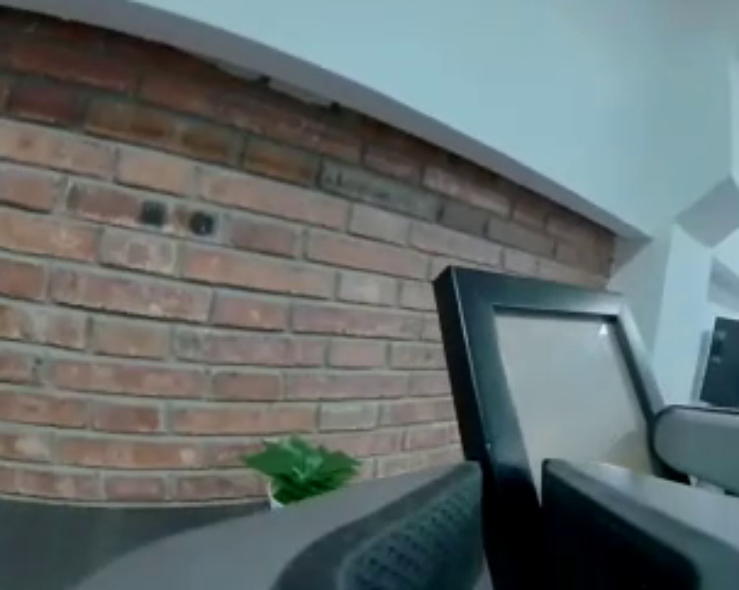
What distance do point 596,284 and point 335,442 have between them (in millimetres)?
849

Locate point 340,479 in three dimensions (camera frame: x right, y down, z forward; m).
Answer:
(-0.054, 0.264, 0.526)

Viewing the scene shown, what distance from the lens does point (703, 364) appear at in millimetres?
1312

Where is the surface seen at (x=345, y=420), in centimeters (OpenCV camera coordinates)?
(-5.3, 23.2, 69.5)

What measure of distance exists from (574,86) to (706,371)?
166.6 centimetres

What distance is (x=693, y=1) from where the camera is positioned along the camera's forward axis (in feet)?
2.546

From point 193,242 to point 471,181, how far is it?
0.528 meters

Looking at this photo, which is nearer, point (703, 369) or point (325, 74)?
point (325, 74)

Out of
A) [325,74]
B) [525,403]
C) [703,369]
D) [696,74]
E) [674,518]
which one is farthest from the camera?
[703,369]

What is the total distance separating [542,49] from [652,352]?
851 millimetres

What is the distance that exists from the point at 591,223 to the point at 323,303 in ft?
2.576

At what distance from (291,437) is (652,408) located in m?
0.637

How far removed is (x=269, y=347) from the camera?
0.634 meters

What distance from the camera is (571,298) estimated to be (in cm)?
12.7

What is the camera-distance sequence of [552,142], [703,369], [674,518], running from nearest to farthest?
[674,518] < [552,142] < [703,369]

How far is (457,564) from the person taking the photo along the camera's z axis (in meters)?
0.089

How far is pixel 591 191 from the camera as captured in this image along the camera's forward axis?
2.301 feet

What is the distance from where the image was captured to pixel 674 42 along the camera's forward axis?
782 millimetres

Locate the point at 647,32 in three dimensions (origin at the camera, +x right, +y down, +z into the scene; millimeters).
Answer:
(744, -809, 730)

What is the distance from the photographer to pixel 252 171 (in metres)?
0.591

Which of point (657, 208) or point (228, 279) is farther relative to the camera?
point (657, 208)

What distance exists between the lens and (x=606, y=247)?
963 mm

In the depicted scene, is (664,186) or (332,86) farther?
(664,186)
